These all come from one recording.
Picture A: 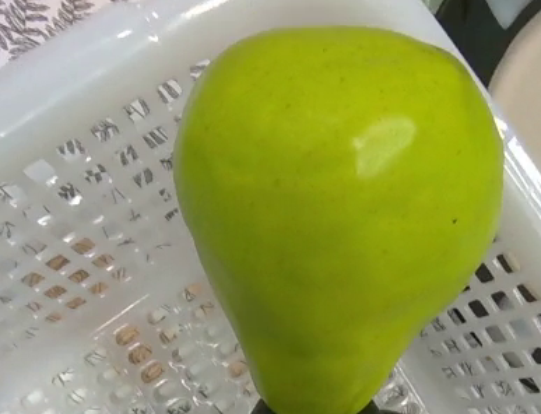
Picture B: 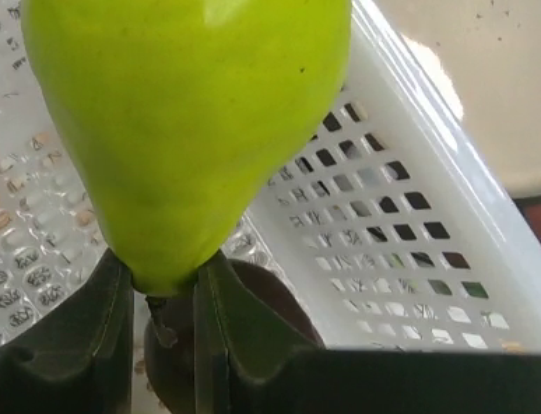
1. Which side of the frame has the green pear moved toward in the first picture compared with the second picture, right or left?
right
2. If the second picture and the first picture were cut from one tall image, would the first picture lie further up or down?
up
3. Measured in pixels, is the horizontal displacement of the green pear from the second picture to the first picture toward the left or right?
right
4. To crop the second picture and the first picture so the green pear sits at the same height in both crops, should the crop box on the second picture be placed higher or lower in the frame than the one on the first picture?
higher
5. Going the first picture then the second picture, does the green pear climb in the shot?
yes
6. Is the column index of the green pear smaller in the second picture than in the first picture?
yes
